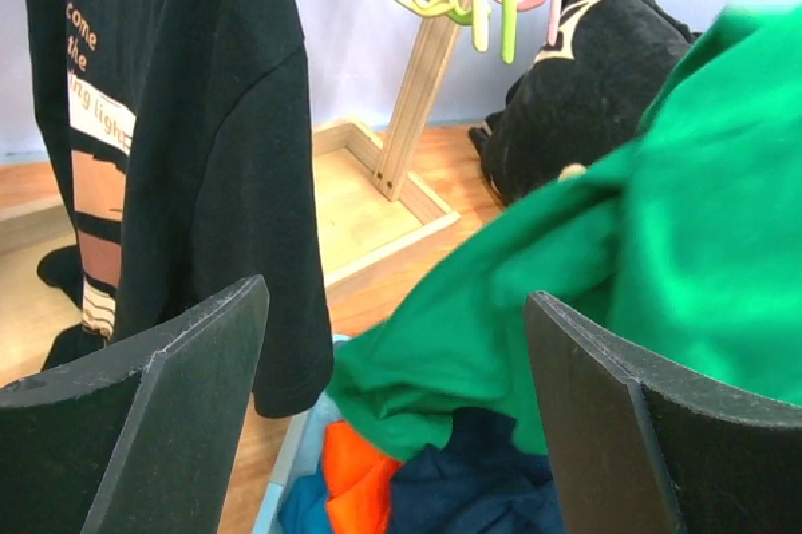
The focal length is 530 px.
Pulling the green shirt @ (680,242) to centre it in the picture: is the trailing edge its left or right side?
Right.
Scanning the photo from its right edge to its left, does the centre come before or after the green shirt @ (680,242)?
After.
